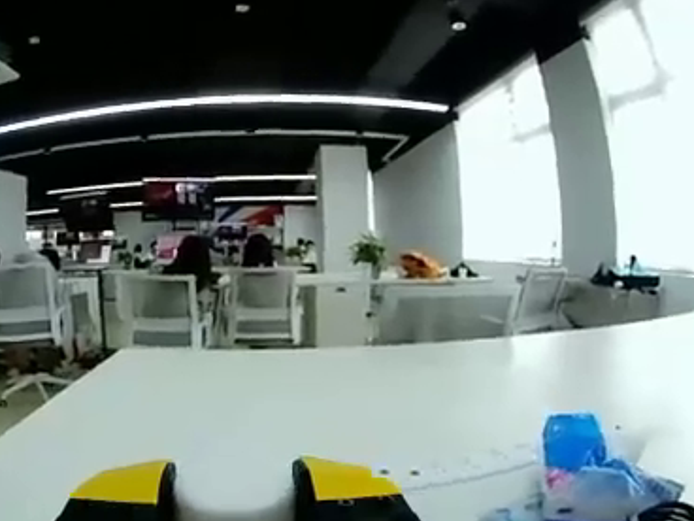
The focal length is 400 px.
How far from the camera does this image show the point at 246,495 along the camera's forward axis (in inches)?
3.44

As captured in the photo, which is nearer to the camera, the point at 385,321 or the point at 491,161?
the point at 385,321

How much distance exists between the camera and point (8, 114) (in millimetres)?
3227

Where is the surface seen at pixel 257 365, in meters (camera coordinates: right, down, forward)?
(-0.183, 0.220, 0.798)

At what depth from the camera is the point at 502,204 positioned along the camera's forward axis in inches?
160.16

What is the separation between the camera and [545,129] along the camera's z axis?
10.794 feet

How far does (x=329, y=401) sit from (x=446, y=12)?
3.849 metres

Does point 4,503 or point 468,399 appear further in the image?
point 468,399

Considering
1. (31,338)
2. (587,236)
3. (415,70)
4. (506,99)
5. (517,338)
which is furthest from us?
(415,70)

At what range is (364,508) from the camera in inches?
3.14

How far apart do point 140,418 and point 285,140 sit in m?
5.600

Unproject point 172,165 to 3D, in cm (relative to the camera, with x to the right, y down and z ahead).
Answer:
(-246.6, -141.3, 524.8)

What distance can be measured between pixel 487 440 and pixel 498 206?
4.058 m

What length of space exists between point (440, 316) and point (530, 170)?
9.890 feet

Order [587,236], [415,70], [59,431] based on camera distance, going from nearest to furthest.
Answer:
[59,431]
[587,236]
[415,70]

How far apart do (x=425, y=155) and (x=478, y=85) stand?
145.7 centimetres

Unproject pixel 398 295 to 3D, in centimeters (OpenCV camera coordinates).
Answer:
(16.0, 10.4, 120.8)

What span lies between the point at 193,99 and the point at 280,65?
1073 millimetres

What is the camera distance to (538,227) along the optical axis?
11.400 ft

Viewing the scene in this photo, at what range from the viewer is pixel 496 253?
13.623ft

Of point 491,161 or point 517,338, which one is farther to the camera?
point 491,161

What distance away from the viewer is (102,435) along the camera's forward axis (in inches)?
15.97

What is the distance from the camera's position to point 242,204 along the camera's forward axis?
5.430m
